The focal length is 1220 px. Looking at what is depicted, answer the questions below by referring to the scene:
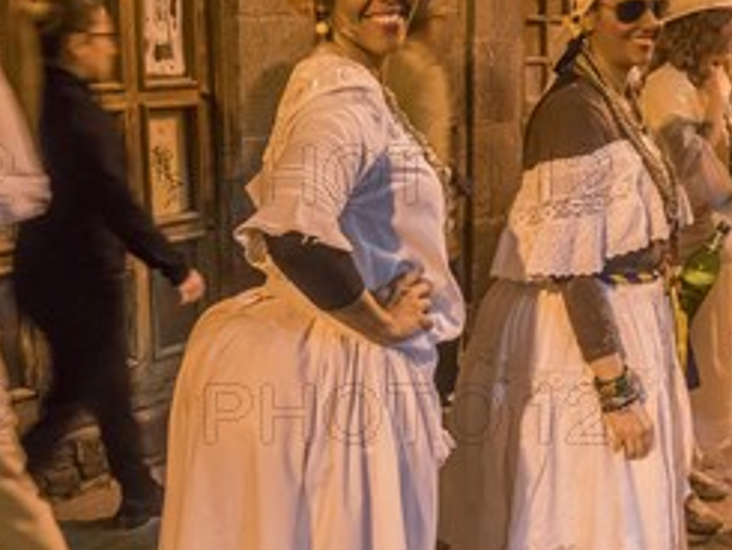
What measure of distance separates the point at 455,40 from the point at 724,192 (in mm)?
2886

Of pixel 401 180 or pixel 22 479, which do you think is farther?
pixel 22 479

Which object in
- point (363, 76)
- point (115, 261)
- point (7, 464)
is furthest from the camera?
point (115, 261)

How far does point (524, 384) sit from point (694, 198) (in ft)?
4.02

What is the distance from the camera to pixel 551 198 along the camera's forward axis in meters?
2.86

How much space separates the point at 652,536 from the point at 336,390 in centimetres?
100

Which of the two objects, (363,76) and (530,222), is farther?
(530,222)

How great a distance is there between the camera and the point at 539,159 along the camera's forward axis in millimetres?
2917

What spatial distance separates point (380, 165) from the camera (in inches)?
93.0

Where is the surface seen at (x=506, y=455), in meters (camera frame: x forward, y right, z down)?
(3.00, 0.35, 0.45)

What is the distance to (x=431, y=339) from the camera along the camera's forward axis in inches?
98.4

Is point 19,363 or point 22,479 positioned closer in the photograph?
point 22,479

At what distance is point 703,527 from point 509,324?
1.82 meters

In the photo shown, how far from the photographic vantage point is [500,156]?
7.04 metres

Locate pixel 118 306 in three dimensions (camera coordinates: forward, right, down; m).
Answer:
(4.22, -0.83, 0.10)

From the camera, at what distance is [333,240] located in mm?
2249

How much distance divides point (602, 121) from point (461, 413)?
87 centimetres

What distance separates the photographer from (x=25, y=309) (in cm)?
419

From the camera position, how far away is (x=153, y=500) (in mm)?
4498

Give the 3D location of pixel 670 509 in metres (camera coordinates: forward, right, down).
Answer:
(2.96, 0.75, 0.58)

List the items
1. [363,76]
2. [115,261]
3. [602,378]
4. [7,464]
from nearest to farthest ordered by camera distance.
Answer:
1. [363,76]
2. [602,378]
3. [7,464]
4. [115,261]

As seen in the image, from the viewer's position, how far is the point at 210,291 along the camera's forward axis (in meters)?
5.47

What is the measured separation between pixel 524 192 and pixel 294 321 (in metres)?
0.79
